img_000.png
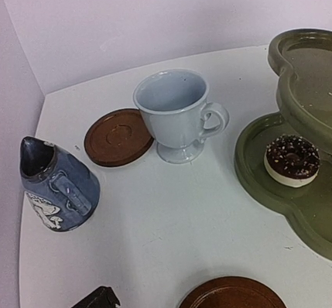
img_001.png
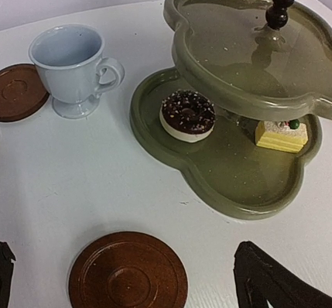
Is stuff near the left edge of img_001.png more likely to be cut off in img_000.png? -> no
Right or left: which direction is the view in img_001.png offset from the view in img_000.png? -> right
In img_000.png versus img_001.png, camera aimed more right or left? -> left
